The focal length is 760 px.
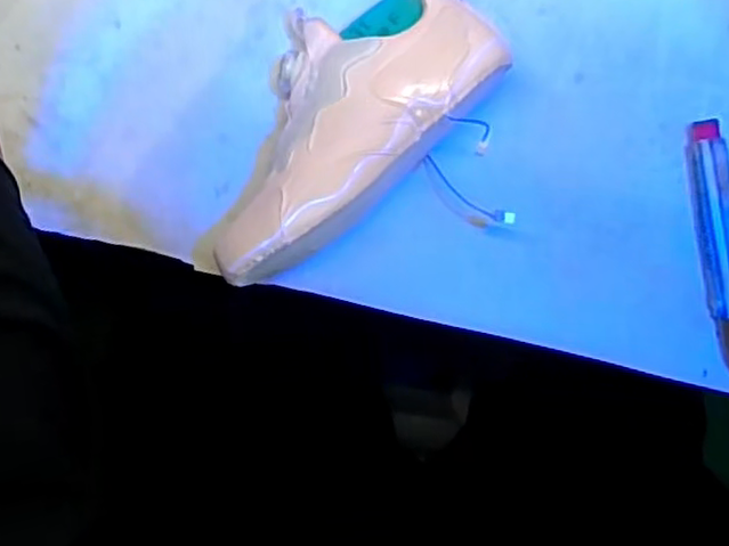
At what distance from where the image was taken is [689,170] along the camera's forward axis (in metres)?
0.503

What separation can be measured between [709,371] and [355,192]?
0.279 m

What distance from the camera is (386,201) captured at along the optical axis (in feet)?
1.574

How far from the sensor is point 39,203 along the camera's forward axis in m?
0.464

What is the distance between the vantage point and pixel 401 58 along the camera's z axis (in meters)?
0.409

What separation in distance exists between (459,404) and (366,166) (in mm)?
845

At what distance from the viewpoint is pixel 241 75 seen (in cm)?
46.9

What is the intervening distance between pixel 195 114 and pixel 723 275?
0.353 m

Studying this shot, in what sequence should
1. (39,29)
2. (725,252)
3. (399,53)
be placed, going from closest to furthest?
(399,53) → (39,29) → (725,252)

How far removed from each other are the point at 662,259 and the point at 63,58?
40.4 cm

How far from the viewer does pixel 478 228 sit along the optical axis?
49.6 centimetres

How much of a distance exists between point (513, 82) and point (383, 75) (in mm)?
116

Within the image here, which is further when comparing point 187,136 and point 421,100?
point 187,136

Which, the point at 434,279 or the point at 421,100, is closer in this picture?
the point at 421,100

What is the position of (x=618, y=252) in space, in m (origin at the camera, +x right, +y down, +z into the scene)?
(0.167, -0.014, 0.509)

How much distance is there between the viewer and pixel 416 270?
49.5 cm

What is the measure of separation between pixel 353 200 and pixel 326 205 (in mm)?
18

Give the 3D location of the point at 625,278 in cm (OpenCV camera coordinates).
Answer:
(17.2, 0.4, 51.1)

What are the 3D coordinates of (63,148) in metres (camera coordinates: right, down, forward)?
(-0.186, -0.077, 0.458)

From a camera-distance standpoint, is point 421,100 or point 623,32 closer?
point 421,100

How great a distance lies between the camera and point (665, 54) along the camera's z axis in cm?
49.6

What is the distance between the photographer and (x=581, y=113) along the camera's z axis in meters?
0.496

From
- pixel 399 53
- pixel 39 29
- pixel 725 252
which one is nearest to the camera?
pixel 399 53
